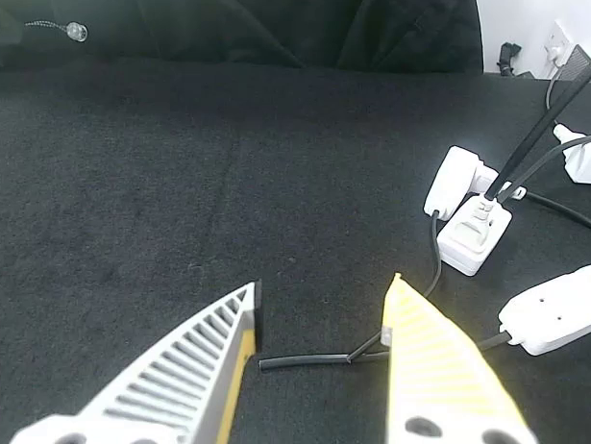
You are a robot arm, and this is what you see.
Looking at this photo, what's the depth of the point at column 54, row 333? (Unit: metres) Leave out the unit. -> 0.232
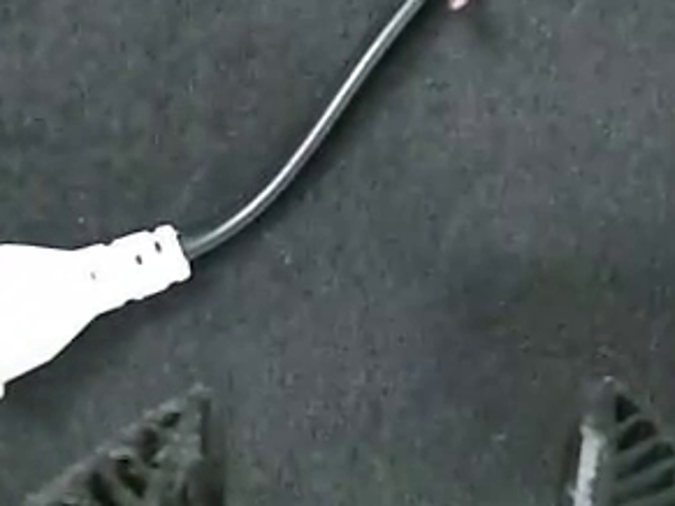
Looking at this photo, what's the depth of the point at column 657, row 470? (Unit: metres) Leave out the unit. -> 0.115
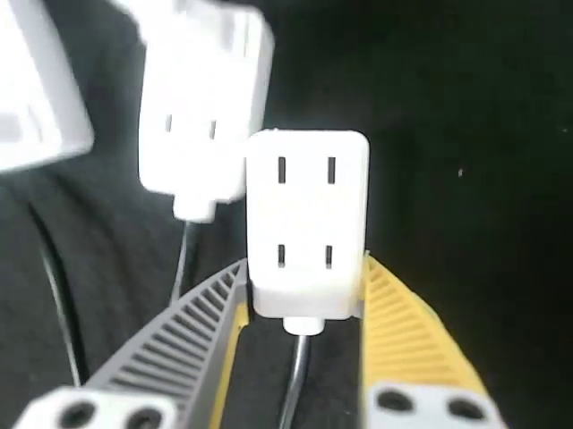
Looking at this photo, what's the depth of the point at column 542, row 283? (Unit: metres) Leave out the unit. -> 0.118
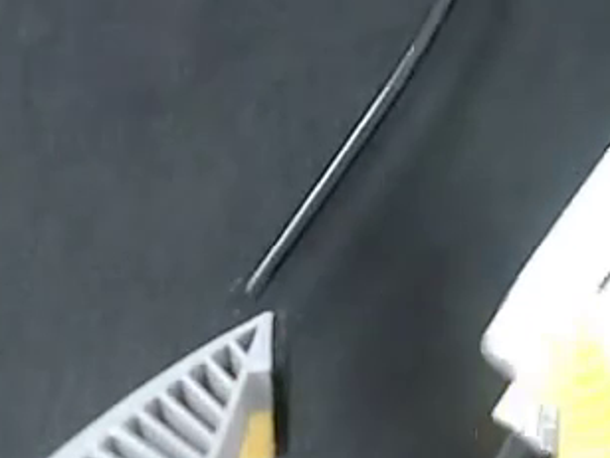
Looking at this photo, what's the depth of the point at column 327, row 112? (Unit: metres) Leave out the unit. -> 0.173
